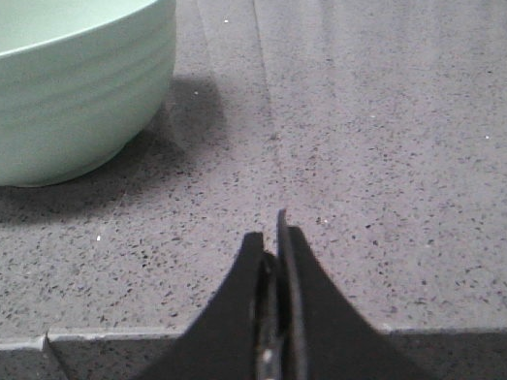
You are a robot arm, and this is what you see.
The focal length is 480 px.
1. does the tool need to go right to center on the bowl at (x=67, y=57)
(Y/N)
N
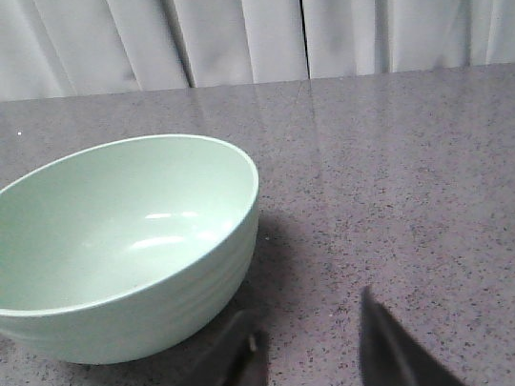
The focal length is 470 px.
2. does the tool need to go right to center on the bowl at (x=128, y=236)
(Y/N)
N
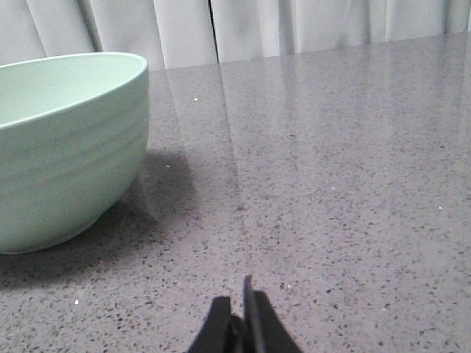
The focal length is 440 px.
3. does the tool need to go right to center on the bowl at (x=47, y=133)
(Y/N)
N
